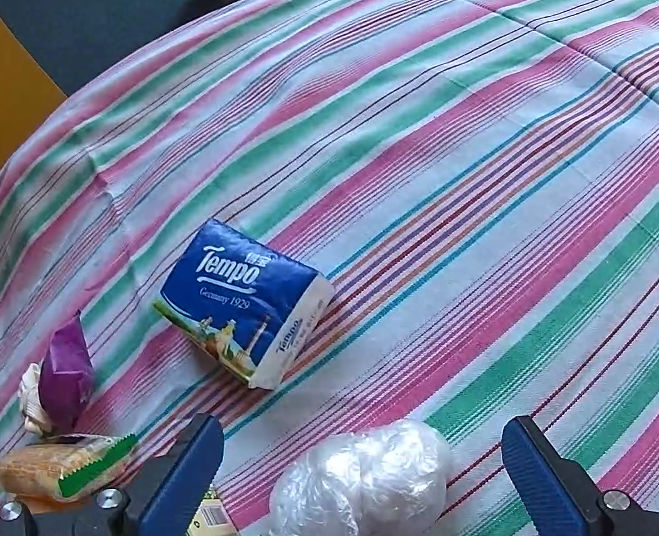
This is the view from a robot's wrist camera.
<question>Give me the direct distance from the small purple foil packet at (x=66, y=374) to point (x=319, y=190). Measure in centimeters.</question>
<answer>17</answer>
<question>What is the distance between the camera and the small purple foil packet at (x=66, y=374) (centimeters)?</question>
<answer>17</answer>
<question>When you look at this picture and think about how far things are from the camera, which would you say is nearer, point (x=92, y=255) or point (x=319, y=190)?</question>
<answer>point (x=319, y=190)</answer>
